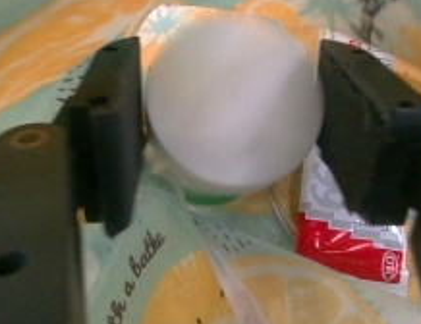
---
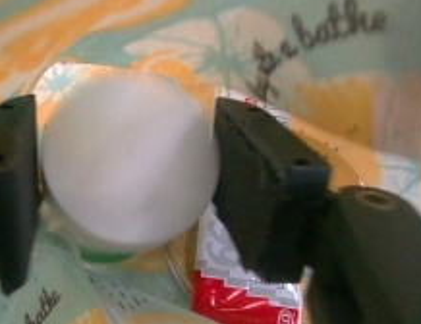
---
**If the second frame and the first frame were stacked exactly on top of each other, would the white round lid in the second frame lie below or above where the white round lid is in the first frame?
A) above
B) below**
B

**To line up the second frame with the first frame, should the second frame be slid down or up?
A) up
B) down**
A

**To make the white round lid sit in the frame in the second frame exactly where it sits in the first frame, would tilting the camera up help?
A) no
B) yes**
A

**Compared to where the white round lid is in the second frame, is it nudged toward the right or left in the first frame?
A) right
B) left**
A

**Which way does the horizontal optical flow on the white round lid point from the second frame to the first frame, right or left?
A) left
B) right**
B

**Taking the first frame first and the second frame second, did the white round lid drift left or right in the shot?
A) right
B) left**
B

